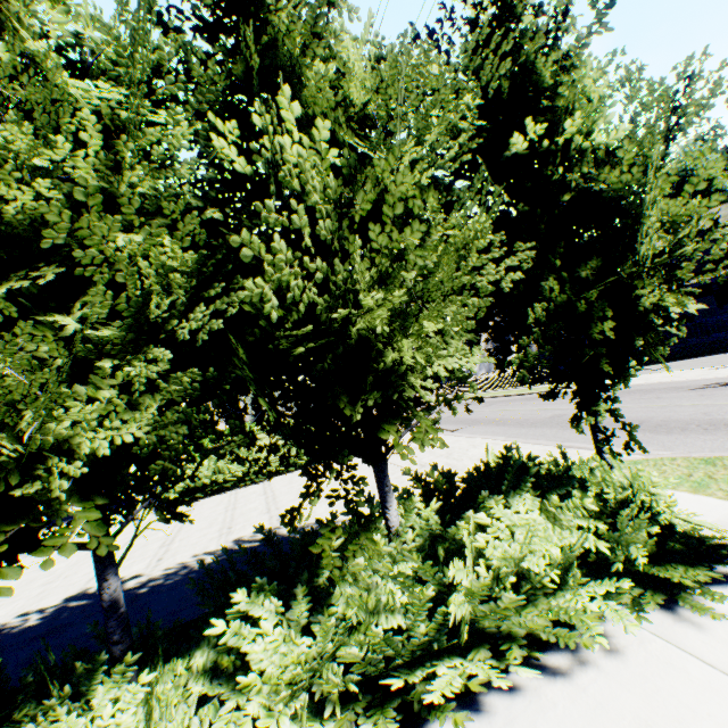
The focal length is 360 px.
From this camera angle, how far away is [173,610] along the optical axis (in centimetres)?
570

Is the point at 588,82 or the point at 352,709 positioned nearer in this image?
the point at 352,709

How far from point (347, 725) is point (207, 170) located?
4898 mm

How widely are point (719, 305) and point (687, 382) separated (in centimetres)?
1742

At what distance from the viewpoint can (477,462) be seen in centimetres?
983

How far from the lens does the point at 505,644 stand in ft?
9.74

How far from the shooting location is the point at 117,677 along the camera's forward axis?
270cm

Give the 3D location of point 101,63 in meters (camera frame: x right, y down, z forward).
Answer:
(-2.41, -2.77, 3.35)

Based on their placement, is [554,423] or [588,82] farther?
[554,423]

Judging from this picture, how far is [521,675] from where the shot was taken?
2791 mm

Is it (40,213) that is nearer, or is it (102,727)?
(40,213)

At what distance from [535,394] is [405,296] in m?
22.4

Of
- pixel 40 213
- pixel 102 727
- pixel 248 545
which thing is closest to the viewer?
pixel 40 213

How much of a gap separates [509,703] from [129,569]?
27.9 ft

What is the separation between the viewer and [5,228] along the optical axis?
87.2 inches

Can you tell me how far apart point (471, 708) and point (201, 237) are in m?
4.03

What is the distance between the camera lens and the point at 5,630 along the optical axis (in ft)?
21.1

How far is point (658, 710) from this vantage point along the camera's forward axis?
2453 mm

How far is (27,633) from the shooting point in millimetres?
6121

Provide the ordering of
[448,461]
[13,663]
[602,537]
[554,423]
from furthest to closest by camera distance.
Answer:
[554,423] > [448,461] > [13,663] > [602,537]

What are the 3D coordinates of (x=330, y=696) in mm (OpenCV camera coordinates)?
(-255, 2528, 2766)

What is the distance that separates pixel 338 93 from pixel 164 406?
12.0 feet

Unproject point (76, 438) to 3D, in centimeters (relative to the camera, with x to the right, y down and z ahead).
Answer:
(-186, 48, 236)
